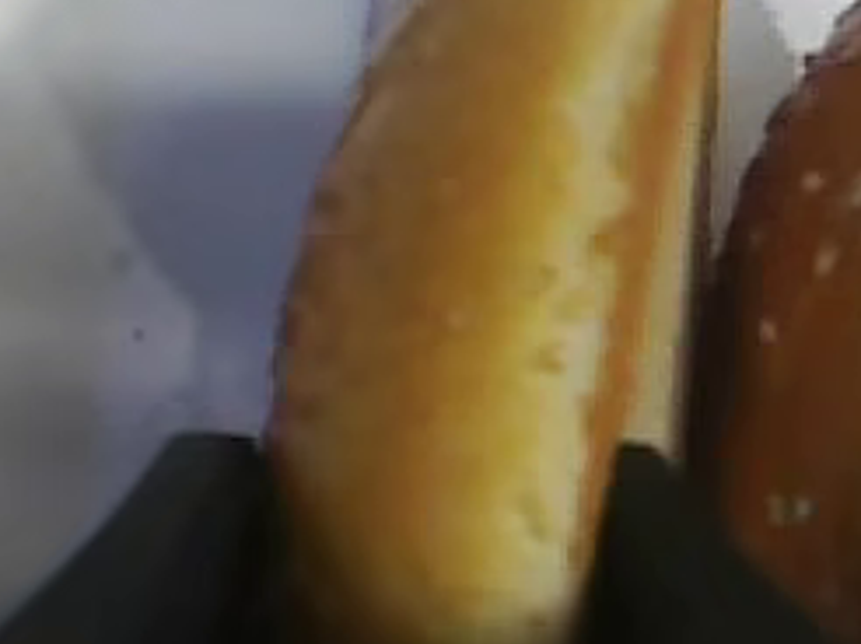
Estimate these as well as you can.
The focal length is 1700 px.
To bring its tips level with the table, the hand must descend 71 mm.
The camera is 191 mm above the table.
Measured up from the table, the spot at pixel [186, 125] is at 0 mm.
